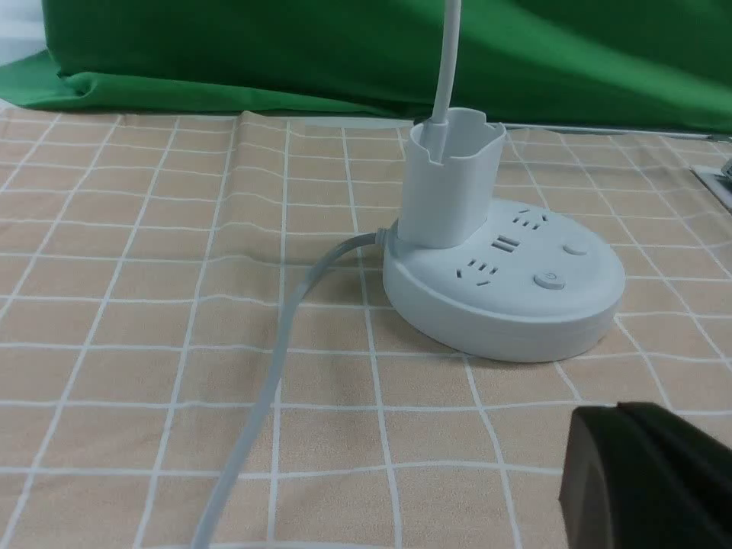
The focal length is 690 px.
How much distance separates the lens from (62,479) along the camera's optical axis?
0.275 metres

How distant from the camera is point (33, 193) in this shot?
45.6 cm

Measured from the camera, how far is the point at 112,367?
328 millimetres

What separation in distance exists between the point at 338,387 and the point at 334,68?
35.1 cm

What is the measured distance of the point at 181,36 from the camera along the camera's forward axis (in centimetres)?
56.9

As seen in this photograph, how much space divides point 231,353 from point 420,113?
35.5cm

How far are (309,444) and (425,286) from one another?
0.105m

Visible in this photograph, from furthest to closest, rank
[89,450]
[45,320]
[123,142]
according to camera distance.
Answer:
[123,142] → [45,320] → [89,450]

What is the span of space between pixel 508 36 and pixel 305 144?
19.2 centimetres

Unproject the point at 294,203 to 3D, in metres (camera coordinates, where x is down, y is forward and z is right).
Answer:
(-0.049, 0.473, -0.049)

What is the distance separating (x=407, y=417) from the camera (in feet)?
1.041

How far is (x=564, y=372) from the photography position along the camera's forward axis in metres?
0.352

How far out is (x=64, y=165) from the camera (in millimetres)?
492

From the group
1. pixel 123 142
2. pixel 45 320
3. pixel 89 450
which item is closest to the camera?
pixel 89 450

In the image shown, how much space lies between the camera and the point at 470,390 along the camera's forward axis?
336 mm

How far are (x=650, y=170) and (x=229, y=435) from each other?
0.422 meters

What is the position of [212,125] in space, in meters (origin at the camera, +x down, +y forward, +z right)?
(-0.123, 0.569, -0.127)

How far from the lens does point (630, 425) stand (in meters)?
0.106

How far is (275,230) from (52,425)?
19.1 centimetres

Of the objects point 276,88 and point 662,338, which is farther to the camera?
point 276,88

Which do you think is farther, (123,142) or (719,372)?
(123,142)

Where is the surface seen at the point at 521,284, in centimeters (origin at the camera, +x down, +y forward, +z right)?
(0.5, 35.7, 8.0)

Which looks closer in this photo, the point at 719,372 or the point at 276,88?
the point at 719,372
